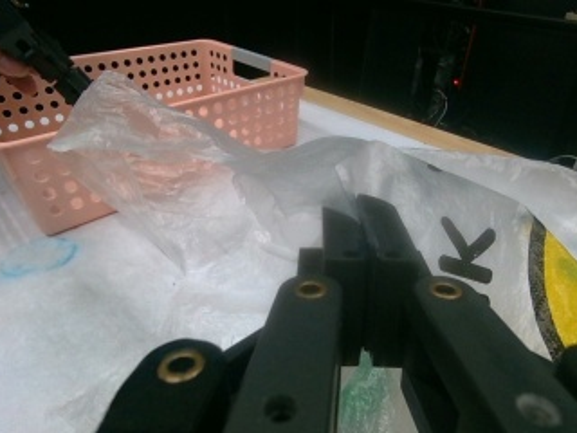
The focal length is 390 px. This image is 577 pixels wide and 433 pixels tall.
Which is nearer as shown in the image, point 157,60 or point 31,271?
point 31,271

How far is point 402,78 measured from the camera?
1.645 m

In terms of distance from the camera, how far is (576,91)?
1356 mm

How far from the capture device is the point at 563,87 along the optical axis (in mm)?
1398

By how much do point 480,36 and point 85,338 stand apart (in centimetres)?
194.0

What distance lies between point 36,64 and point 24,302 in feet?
0.615

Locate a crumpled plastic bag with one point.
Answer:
(484, 217)

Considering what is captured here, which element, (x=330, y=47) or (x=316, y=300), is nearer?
(x=316, y=300)

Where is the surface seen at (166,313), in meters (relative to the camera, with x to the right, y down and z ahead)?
(-0.076, 0.061, 0.256)

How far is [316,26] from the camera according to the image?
1469 millimetres

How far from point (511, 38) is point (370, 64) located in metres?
0.636

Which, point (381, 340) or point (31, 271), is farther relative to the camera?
point (31, 271)

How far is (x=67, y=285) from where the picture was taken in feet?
0.914

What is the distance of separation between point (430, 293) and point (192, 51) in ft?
1.807

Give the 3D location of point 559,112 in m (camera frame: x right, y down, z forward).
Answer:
(1.060, -0.406, 1.432)

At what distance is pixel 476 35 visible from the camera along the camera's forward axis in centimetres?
168.1

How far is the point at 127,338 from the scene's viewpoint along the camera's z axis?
24.1 cm

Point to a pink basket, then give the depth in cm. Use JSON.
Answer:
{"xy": [168, 89], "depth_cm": 54.0}

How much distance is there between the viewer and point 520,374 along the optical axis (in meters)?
0.049
